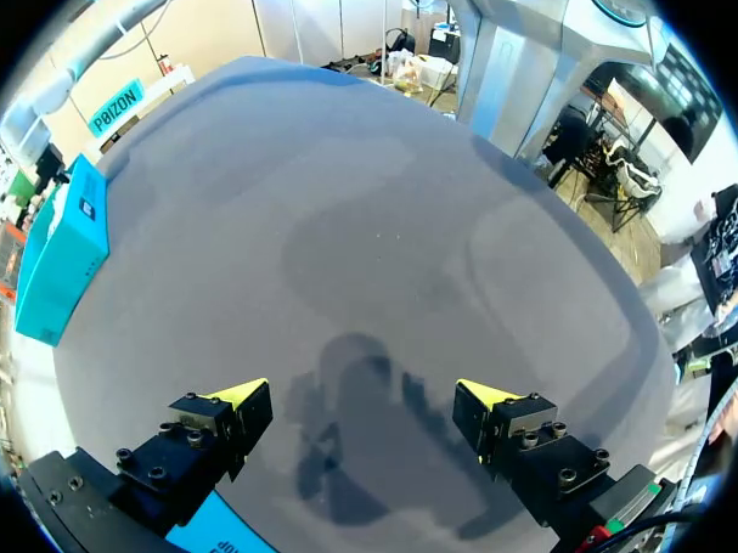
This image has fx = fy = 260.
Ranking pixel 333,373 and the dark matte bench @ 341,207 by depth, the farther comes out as the dark matte bench @ 341,207.
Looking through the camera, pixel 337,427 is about 0.213 m away.
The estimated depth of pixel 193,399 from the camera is 0.067 m.
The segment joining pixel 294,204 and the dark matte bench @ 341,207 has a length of 0.061 m.
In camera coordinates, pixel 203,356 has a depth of 0.235 m.
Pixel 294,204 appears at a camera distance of 0.313 m.
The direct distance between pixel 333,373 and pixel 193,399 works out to 0.176 m.
